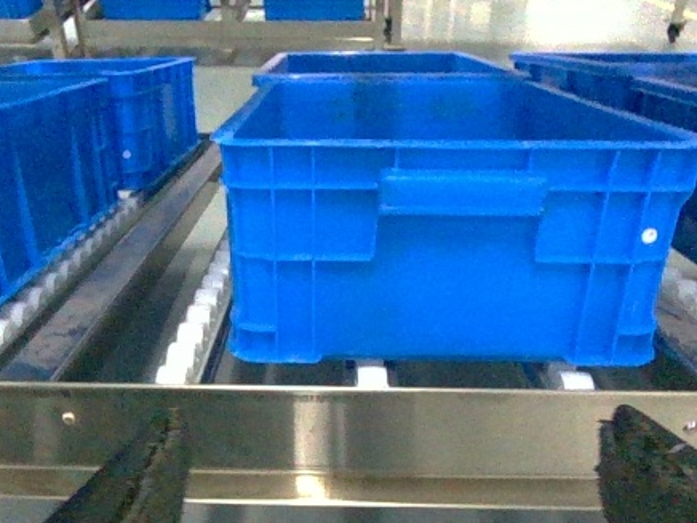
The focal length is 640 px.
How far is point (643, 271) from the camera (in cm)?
43.3
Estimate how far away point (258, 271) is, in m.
0.442
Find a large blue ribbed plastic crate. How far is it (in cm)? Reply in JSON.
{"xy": [453, 218], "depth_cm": 41.8}
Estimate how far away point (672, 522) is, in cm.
8.2
